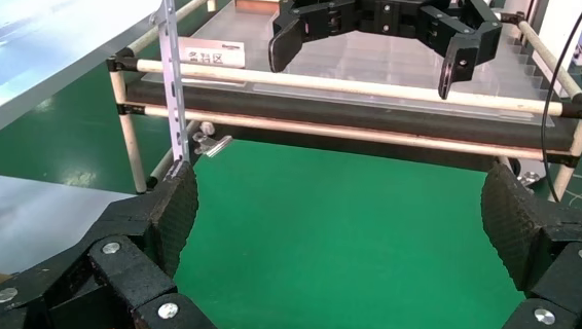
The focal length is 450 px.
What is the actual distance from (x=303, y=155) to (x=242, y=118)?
35.5 cm

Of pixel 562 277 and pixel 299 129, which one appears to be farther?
pixel 299 129

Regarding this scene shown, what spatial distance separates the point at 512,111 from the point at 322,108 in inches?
17.63

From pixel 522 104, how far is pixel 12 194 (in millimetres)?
1228

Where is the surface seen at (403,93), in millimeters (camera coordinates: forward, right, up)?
(1057, 272, 172)

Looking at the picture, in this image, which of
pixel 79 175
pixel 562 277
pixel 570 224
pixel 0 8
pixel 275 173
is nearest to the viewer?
pixel 562 277

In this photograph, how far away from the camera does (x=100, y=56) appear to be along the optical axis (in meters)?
0.545

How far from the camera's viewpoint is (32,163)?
7.606 feet

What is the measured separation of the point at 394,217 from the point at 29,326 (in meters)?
0.673

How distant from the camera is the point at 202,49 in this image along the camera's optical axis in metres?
1.208

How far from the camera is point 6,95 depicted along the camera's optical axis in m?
0.440

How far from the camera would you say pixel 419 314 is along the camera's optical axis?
577 mm

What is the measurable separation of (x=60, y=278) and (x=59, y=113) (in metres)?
2.931

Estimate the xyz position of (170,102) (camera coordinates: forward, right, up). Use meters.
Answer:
(0.815, -0.215, 0.112)

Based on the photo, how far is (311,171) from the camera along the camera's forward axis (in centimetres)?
82.7

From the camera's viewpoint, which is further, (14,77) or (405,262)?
(405,262)

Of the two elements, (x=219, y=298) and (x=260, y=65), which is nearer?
(x=219, y=298)

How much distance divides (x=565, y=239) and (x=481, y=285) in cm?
56.0

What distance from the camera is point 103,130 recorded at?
257.3cm

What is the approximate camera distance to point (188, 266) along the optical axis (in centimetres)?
64.7

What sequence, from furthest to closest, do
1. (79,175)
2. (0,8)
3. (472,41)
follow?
(79,175)
(0,8)
(472,41)

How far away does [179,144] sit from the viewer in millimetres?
873

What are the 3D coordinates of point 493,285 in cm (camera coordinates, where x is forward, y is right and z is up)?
(61.2, 28.3, -16.9)
